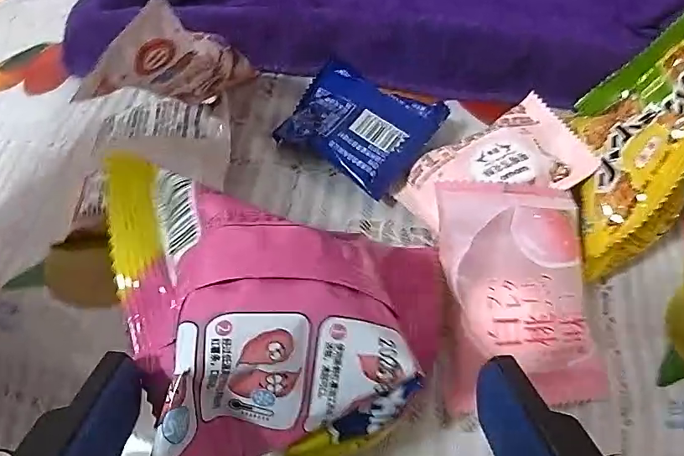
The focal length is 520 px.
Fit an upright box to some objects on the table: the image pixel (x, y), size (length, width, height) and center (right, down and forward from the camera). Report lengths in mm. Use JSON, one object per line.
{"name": "blue snack packet", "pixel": [375, 136], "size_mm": [55, 49, 15], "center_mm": [7, -40, 209]}

